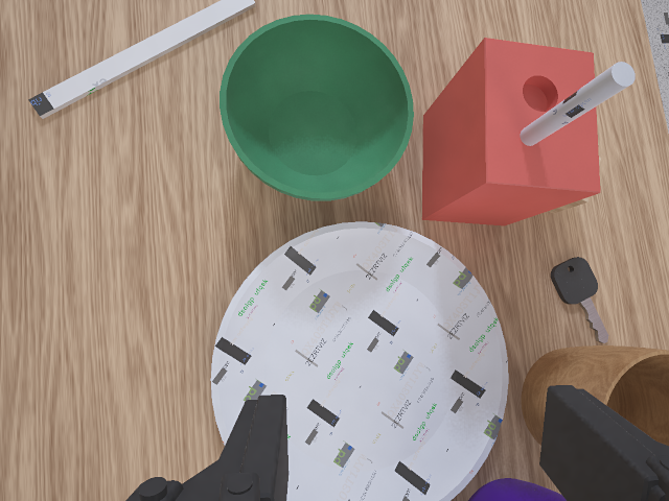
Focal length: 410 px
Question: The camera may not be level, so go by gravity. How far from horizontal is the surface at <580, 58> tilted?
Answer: roughly 0°

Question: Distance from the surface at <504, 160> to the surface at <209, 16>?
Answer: roughly 185mm

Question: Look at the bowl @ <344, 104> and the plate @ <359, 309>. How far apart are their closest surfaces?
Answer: roughly 15mm

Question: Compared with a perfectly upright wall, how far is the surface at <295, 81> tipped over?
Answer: roughly 51°

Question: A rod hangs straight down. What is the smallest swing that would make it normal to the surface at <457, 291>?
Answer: roughly 24°

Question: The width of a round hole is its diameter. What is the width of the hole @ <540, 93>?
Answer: roughly 17mm

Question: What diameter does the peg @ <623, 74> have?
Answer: roughly 8mm

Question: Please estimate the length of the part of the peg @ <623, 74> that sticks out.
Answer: roughly 48mm

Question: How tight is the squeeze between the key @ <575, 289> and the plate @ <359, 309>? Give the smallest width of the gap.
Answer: roughly 50mm

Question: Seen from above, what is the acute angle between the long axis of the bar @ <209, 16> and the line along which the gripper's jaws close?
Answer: roughly 34°

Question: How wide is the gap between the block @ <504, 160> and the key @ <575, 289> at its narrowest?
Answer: roughly 39mm

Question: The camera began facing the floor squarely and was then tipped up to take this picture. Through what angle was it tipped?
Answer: roughly 11°

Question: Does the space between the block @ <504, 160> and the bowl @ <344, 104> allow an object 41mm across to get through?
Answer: no

